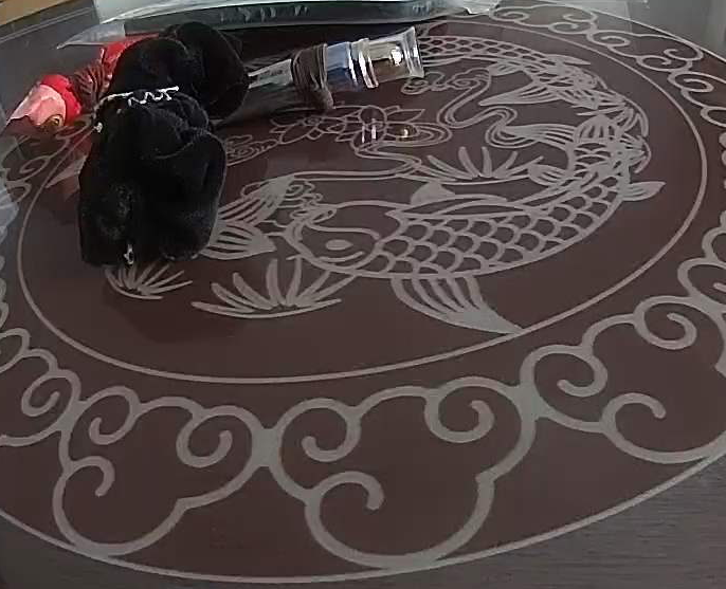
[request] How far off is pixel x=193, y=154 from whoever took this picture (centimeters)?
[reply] It's about 18.1 cm away.
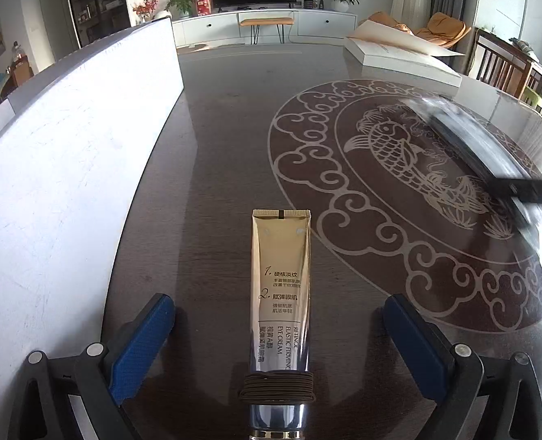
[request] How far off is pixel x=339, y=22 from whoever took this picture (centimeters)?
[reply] It's about 198.8 cm away.
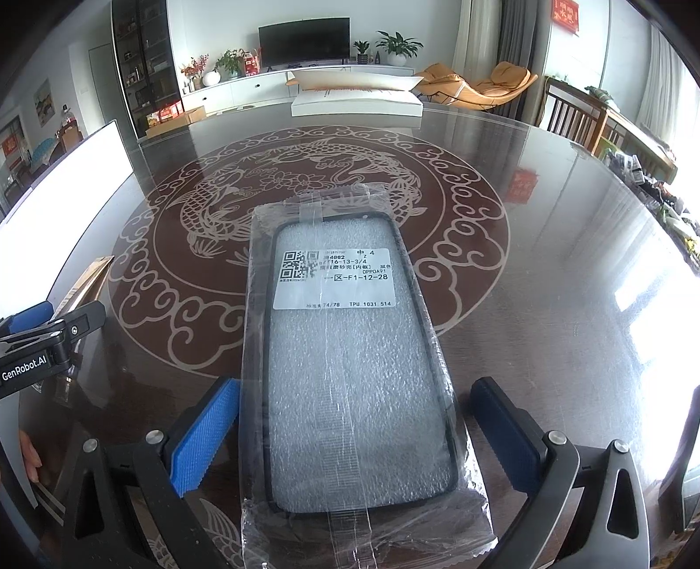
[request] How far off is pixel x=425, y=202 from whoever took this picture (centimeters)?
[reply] It's about 20.2 cm away.
